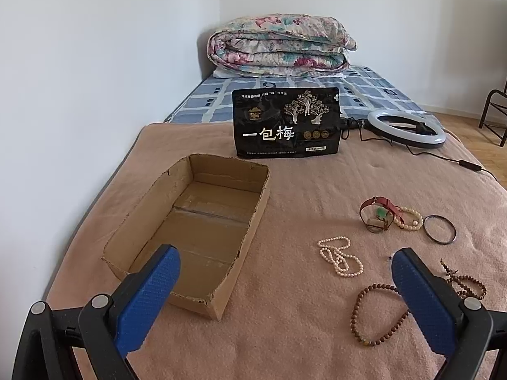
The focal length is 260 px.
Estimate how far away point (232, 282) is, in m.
0.29
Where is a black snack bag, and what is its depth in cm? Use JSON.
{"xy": [286, 123], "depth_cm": 54.8}
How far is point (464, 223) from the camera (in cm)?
39.5
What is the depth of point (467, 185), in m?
0.49
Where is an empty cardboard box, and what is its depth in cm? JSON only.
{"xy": [196, 229], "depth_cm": 38.1}
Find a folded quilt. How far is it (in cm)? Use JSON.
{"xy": [278, 45], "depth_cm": 114.0}
